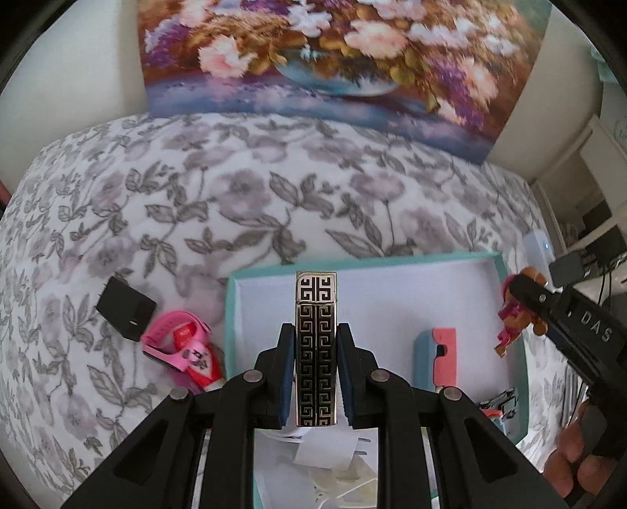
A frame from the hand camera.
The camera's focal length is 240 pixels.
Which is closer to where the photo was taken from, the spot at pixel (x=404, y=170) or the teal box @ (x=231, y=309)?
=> the teal box @ (x=231, y=309)
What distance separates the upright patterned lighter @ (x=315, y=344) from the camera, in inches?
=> around 4.5 in
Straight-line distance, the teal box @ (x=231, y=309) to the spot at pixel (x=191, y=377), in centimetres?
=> around 6.9 cm
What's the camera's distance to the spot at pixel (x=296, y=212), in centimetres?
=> around 24.2 cm
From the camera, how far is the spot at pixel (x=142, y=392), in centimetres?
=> around 15.8 cm
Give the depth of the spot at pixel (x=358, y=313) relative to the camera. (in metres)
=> around 0.208 m
